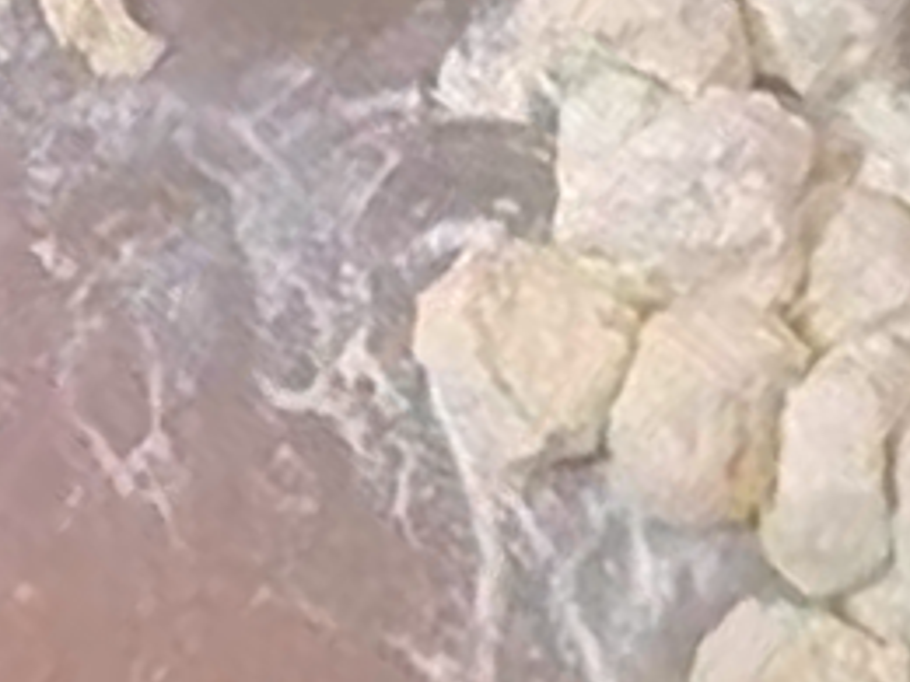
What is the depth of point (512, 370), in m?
0.507
